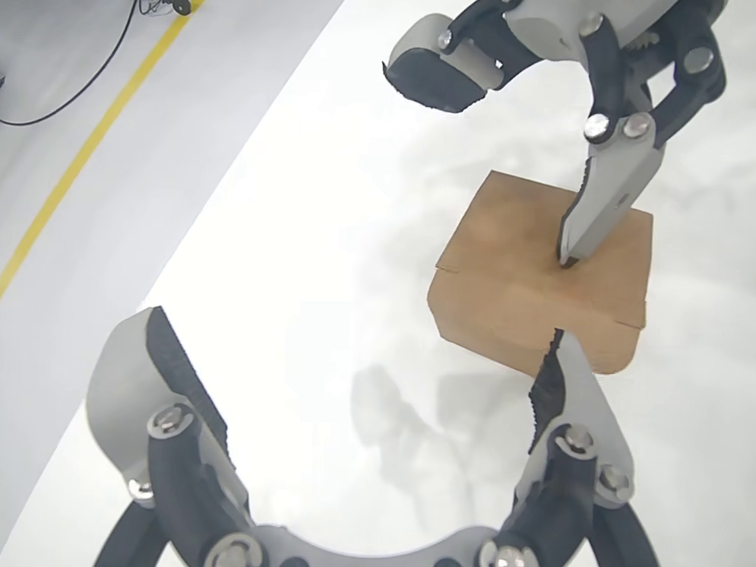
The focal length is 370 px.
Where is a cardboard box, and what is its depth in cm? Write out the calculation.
Location: (500, 295)
Edges: (443, 253), (645, 310)
Apparent size = √((645 − 443)² + (310 − 253)²) = 210 px
Physical size ≈ 9.3 cm
Distance = focal length × physical size / apparent size = 370 × 9.3 / 210 = 16.4 cm
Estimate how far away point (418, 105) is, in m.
0.31
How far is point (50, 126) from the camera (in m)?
1.61
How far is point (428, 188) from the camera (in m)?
0.29
